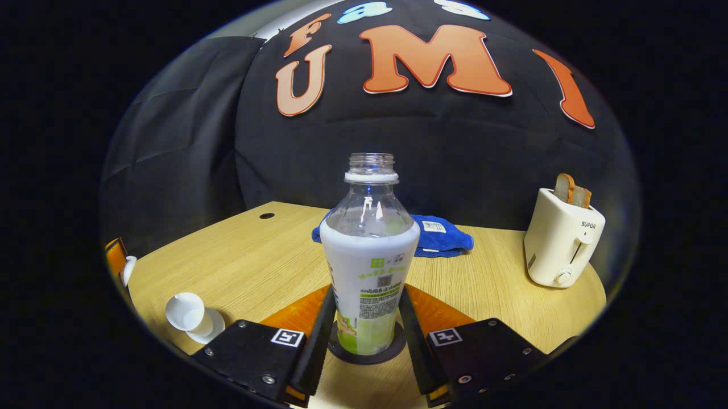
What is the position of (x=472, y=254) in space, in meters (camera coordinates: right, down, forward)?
(0.226, 0.108, 0.330)

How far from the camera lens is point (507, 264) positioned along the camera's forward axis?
272 mm

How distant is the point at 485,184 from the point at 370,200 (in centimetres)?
38.5

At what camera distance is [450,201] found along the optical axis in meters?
0.420

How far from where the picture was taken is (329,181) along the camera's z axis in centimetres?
56.3

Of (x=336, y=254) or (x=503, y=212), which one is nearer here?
(x=336, y=254)

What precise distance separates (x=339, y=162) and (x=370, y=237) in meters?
0.470

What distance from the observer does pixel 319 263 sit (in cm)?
33.2

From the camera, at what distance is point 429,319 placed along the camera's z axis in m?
0.082

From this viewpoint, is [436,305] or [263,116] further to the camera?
[263,116]

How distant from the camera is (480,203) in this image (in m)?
0.384

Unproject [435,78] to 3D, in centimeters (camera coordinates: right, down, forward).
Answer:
(16.0, -33.6, 29.1)

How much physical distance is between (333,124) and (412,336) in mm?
544

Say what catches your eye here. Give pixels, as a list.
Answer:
- white saucer [216, 330]

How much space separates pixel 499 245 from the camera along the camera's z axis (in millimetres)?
340

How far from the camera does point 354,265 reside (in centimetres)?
8.5
